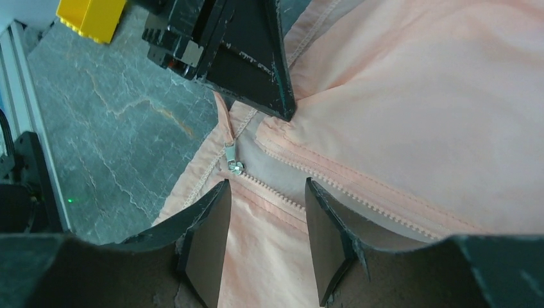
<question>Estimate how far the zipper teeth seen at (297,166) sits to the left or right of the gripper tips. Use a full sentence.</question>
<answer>To be in line with the zipper teeth seen at (297,166), the fingertips should slide 0.8 inches to the right.</answer>
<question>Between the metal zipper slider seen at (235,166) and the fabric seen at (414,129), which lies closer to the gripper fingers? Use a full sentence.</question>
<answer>Of the fabric seen at (414,129) and the metal zipper slider seen at (235,166), the fingertips are closer to the metal zipper slider.</answer>
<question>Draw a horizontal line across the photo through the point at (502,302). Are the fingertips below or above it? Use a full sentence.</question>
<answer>In the photo, the fingertips are above the point at (502,302).</answer>
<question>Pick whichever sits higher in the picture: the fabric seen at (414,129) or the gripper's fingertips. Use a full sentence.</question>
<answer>In the picture, the fabric seen at (414,129) appears higher than the gripper's fingertips.</answer>
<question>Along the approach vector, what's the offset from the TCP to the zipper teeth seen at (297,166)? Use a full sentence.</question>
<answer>To be level with the zipper teeth seen at (297,166), the gripper must still advance 1.4 inches.</answer>
